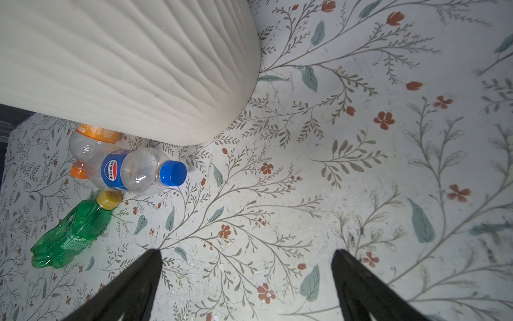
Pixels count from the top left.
(1) How far must the arm move sideways so the gripper is aligned with the green bottle @ (63, 242), in centimetres?
Solution: 28 centimeters left
(2) Project the fingertip-to-blue label @ (111, 165) vector onto the approach axis: how long is it, in centimetres?
Solution: approximately 15 centimeters
(3) How much lateral travel brings the tool tip in line with the blue label @ (111, 165), in centimetres?
Solution: 18 centimeters left
(4) Along the approach axis only, how far from the fingertips to the green bottle @ (63, 242), in centimetres?
Solution: approximately 13 centimeters
